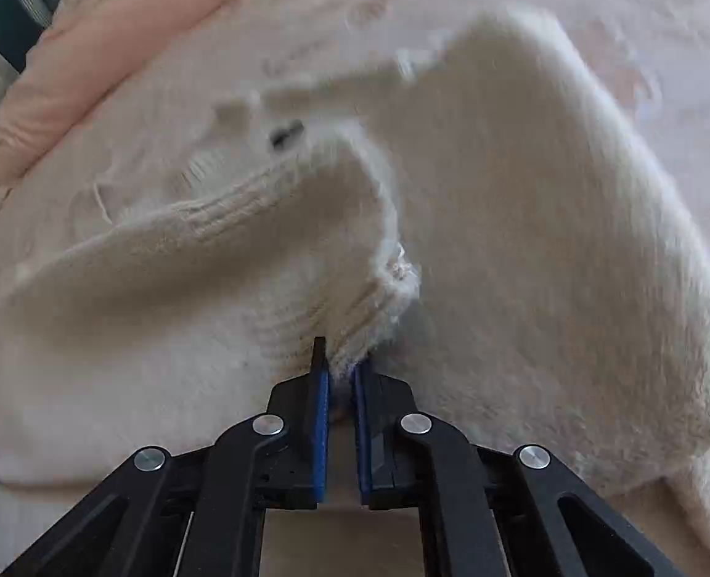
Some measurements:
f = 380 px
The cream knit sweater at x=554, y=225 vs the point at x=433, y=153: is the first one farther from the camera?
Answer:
nope
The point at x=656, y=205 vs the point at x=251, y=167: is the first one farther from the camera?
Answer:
nope
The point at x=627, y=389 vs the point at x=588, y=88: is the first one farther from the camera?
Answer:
nope
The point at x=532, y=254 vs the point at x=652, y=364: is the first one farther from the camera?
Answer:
yep
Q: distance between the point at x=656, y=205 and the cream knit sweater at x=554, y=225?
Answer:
1.2 in
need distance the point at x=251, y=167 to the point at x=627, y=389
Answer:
7.4 in
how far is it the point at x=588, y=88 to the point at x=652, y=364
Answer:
3.4 in
